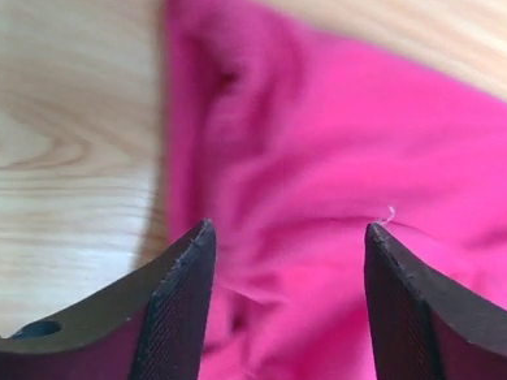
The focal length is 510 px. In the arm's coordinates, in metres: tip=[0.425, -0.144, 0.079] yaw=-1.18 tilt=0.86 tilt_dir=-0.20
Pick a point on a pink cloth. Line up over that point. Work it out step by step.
Pink cloth: pixel (307, 135)
Going straight down, the gripper lands at: (201, 195)
Error right in the image ≈ 0.051 m
Error up in the image ≈ 0.020 m
Image right, in the arm's axes = (cos(yaw), sin(yaw)) = (cos(-1.18), sin(-1.18)) = (0.381, -0.925)
Image up, in the arm's axes = (-sin(yaw), cos(yaw)) = (0.925, 0.381)
Move = error right × image right + error up × image up = 0.051 × (0.381, -0.925) + 0.020 × (0.925, 0.381) = (0.038, -0.040) m
New position = tip + move = (0.425, -0.144) + (0.038, -0.040) = (0.463, -0.184) m
Distance to move = √(0.038² + (-0.040)²) = 0.055 m
Lined up to begin with (within 0.02 m)? 0.055 ≥ 0.02, so no
